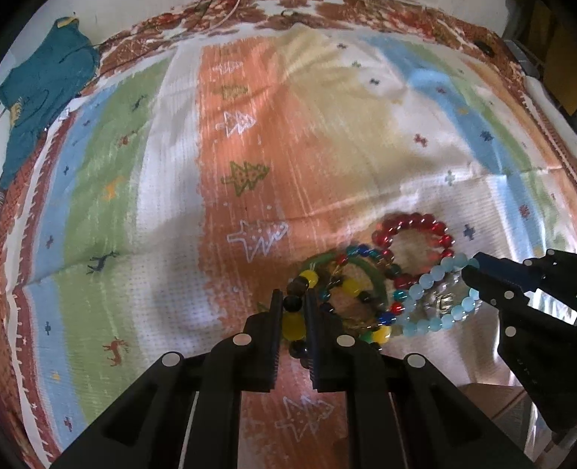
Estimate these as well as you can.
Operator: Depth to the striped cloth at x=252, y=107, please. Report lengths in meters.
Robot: It's about 0.226 m away.
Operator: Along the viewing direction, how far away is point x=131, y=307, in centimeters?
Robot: Roughly 14.0 cm.
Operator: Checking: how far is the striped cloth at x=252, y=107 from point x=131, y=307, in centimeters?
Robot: It's about 22.8 cm.
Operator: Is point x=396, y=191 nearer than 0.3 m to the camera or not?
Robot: yes
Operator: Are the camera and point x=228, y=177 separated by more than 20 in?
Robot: no
